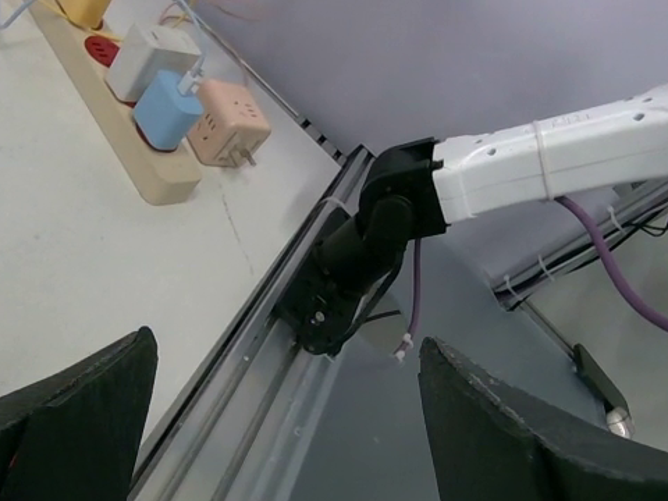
How far off is the spot at pixel (639, 245) from whoever took this picture?
a. 40.0 cm b. 82.8 cm c. 9.3 cm d. 19.3 cm
Answer: b
Depth order question: does the spot at pixel (25, 231) come after the strip at (164, 181) going away from the camera?
a. Yes b. No
Answer: b
How much distance separates the camera from the spot at pixel (501, 320)?
a. 151.8 cm b. 76.2 cm
Answer: b
Now find how far the strip at (164, 181) is from the spot at pixel (25, 231).
a. 11.2 cm b. 5.2 cm
Answer: a
Please compute the straight-line distance between the spot at pixel (581, 234) and the spot at pixel (639, 245).
a. 8.7 cm b. 14.4 cm
Answer: b
I need to know: is the spot at pixel (420, 276) nearer the camera than the spot at pixel (375, 217) is?
a. Yes b. No
Answer: b
For this image, determine the depth of the spot at pixel (581, 234).
a. 138.1 cm b. 40.7 cm c. 254.3 cm d. 75.0 cm
Answer: d
Quick one: depth of the spot at pixel (241, 208)?
a. 82.2 cm b. 51.5 cm c. 32.3 cm d. 131.1 cm
Answer: b
